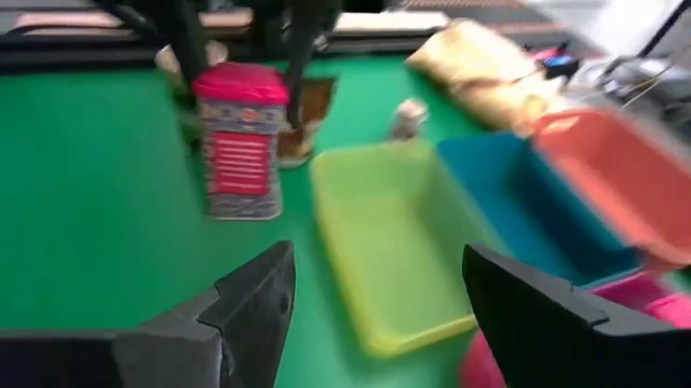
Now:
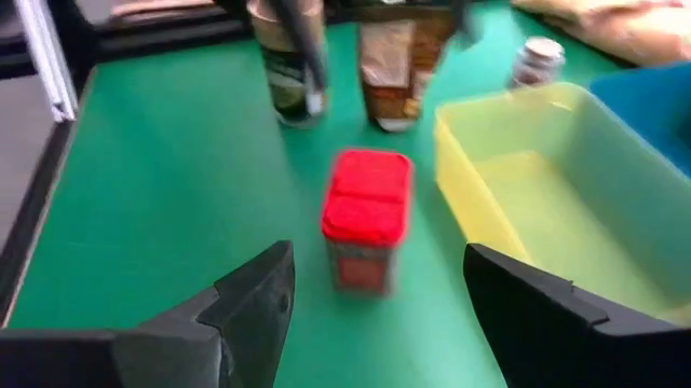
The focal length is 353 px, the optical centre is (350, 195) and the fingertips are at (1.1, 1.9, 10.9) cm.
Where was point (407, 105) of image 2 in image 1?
[299, 146]
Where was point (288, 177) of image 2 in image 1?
[195, 207]
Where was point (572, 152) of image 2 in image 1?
[425, 196]
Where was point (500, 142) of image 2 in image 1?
[372, 184]
